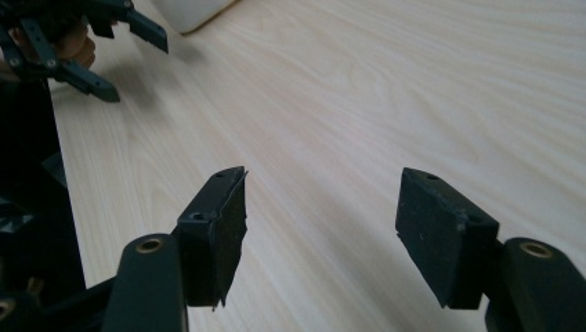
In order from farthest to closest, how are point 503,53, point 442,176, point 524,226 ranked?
1. point 503,53
2. point 442,176
3. point 524,226

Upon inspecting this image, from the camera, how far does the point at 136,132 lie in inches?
11.19

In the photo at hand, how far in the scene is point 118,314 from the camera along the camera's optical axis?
0.049 m

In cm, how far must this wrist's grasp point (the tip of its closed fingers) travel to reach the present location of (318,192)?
7.6

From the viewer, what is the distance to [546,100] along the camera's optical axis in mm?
172

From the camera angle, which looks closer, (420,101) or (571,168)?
(571,168)

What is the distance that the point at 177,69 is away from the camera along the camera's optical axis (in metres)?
0.318

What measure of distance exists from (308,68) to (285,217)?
0.132 meters

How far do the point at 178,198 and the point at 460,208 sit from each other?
19.6cm

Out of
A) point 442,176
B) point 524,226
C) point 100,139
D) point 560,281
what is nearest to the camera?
point 560,281

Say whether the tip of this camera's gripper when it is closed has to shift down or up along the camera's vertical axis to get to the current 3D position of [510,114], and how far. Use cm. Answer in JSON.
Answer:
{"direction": "up", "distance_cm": 3.9}

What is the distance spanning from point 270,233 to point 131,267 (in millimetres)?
128

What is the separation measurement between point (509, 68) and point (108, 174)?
31.8 cm

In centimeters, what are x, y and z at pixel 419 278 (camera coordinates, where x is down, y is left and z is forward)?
(5.5, -6.2, 14.6)

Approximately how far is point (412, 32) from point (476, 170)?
129mm

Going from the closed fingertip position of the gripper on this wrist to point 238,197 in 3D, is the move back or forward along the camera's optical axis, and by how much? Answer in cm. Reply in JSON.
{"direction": "back", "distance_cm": 2.2}

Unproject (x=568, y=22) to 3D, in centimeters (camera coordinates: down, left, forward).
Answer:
(-9.3, -17.9, 19.3)

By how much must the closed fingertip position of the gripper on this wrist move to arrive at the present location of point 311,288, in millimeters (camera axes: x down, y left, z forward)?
(57, -2, 47)

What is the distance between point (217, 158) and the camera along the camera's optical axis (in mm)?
232

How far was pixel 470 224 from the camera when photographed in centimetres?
6.8

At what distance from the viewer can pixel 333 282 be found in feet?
0.516

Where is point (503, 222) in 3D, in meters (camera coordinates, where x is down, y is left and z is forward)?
(0.027, -0.105, 0.147)

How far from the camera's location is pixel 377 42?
24.0cm

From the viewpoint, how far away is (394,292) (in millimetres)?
146

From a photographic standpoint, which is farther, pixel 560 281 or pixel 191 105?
pixel 191 105

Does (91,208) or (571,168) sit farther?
(91,208)

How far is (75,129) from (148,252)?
33.3 cm
